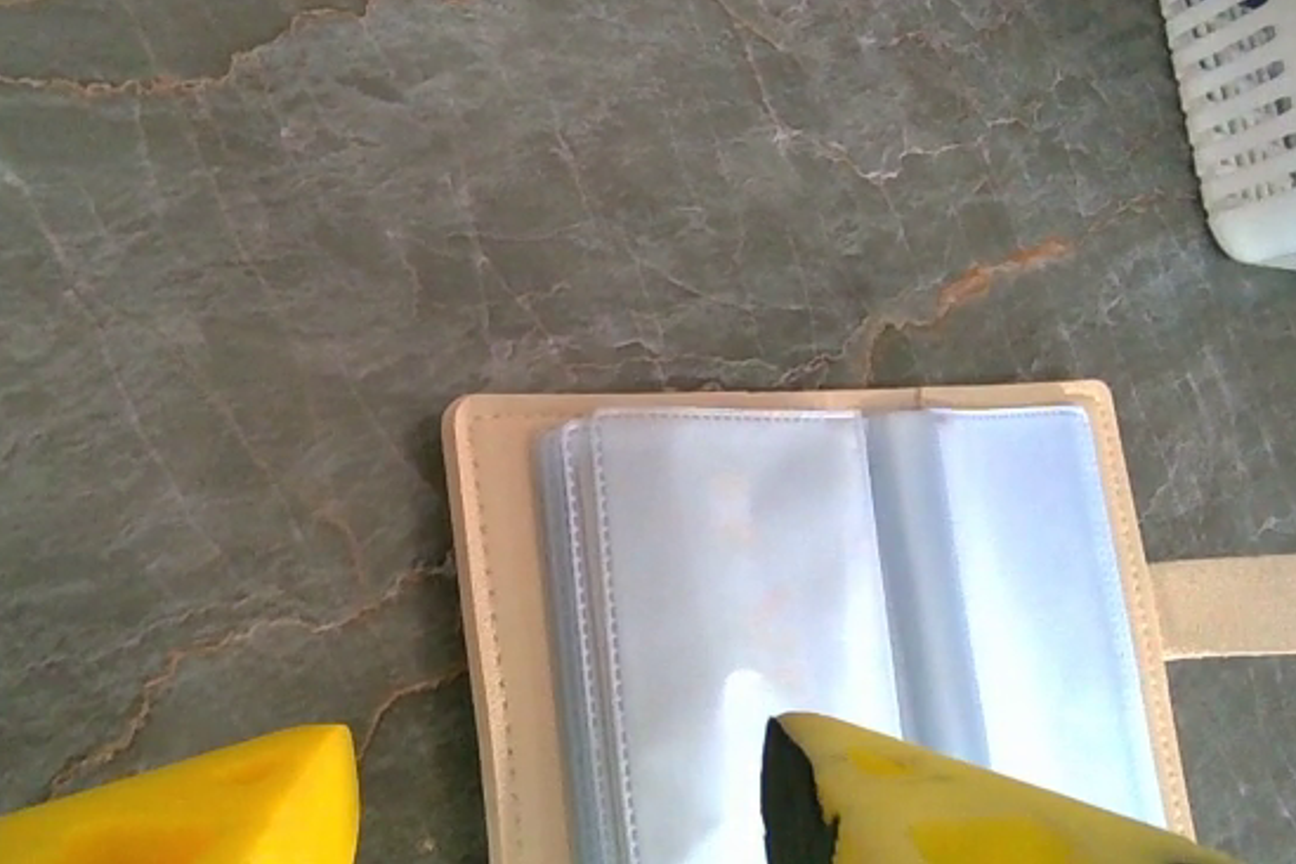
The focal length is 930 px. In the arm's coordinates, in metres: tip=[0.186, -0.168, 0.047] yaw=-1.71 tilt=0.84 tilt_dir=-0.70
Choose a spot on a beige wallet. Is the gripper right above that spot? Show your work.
Beige wallet: at (1228, 607)
Going straight down, the gripper lands at: (415, 734)
Offset right in the picture ≈ 0.183 m
Offset up in the picture ≈ 0.018 m
Picture right, in the arm's axes = (cos(yaw), sin(yaw)) = (cos(-1.71), sin(-1.71)) = (-0.139, -0.990)
Picture up, in the arm's axes = (-sin(yaw), cos(yaw)) = (0.990, -0.139)
Move = offset right * picture right + offset up * picture up = 0.183 * (-0.139, -0.990) + 0.018 * (0.990, -0.139) = (-0.008, -0.184) m
New position = tip + move = (0.186, -0.168) + (-0.008, -0.184) = (0.178, -0.352) m
Length of the move = sqrt((-0.008)^2 + (-0.184)^2) = 0.184 m
Lined up (within 0.02 m)? 0.184 >= 0.02, so no
